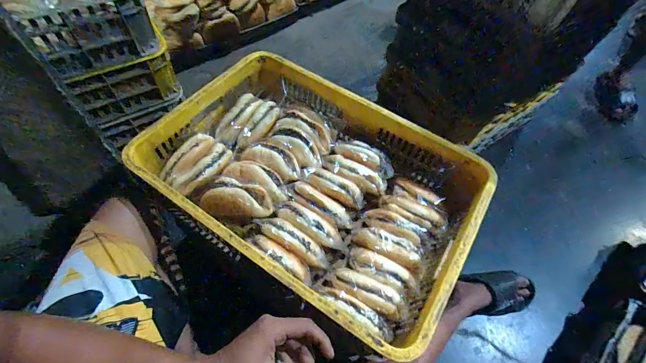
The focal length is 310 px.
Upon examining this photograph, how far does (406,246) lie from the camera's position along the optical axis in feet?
1.87

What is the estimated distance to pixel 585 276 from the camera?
102.7cm

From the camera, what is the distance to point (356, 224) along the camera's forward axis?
67.8 centimetres

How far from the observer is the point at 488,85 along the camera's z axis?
0.98m

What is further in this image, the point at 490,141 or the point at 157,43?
the point at 490,141

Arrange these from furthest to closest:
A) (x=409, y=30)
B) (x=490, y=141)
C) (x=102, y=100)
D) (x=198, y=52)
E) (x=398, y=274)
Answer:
(x=198, y=52) > (x=490, y=141) > (x=409, y=30) > (x=102, y=100) > (x=398, y=274)

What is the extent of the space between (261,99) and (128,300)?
50.4 cm

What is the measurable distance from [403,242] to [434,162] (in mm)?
216

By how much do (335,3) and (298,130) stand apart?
1.18 m

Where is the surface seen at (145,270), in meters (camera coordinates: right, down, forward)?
(-0.318, 0.159, 0.537)

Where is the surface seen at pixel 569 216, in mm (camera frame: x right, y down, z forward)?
(907, 128, 1150)

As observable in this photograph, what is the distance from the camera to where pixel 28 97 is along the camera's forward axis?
571 mm

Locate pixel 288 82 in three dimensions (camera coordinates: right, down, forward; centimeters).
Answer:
(-8.7, -24.7, 76.6)

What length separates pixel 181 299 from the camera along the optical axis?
1.989ft

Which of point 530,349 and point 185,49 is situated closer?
point 530,349

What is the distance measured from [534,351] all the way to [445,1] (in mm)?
993

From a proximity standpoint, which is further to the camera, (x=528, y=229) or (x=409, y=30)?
(x=528, y=229)

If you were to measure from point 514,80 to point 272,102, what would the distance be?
0.77 m

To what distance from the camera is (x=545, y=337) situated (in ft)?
2.78

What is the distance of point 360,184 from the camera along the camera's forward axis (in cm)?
63.9

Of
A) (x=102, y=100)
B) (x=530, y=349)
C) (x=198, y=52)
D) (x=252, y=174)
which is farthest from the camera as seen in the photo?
(x=198, y=52)

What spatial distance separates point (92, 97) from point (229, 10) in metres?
0.76

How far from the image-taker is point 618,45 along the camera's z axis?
1.28 meters
